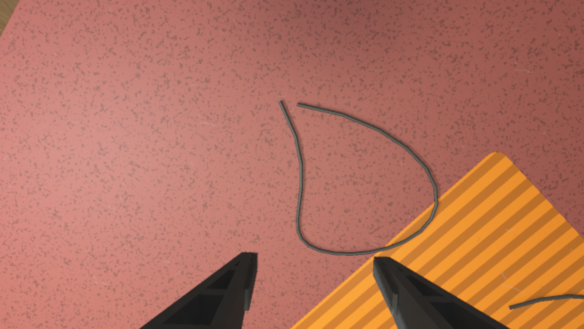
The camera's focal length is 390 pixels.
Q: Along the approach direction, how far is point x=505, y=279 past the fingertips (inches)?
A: 9.9 inches
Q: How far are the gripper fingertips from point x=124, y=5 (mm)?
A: 344 millimeters
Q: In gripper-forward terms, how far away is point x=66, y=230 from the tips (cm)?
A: 27.4 centimeters
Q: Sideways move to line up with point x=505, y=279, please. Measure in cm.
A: right: 21.1 centimeters
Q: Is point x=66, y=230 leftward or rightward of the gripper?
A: left
